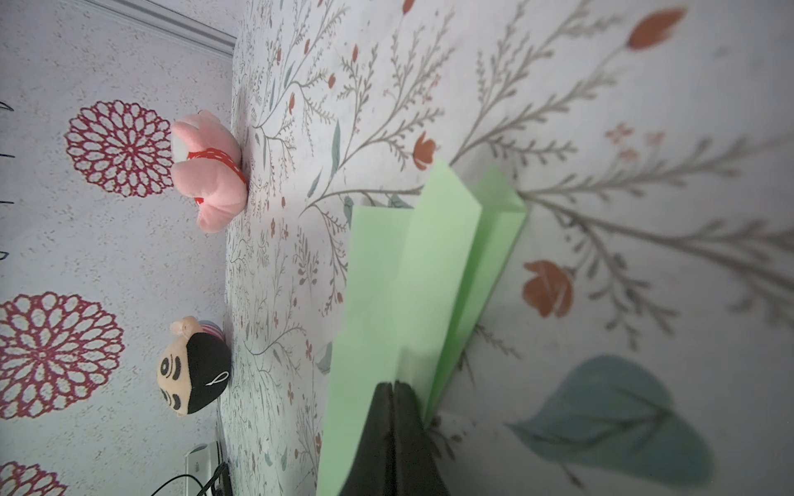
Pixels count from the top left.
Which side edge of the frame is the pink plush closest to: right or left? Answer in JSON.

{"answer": "left"}

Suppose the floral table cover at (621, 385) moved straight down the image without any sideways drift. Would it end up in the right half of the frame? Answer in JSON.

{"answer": "yes"}

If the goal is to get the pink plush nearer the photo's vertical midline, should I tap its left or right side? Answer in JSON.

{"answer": "left"}

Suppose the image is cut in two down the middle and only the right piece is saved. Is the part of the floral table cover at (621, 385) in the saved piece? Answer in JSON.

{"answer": "yes"}

